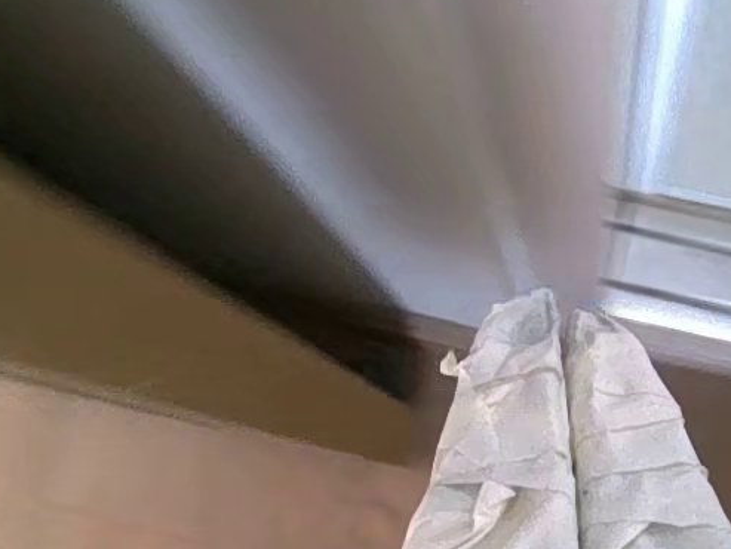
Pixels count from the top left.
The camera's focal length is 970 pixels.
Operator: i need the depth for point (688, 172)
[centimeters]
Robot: 66.7 centimeters
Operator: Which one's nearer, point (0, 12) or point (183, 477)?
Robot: Point (0, 12)
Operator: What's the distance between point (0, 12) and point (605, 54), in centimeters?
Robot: 15.5 centimeters
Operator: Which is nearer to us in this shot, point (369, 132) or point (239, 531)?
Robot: Point (369, 132)
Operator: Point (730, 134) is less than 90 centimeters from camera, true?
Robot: Yes
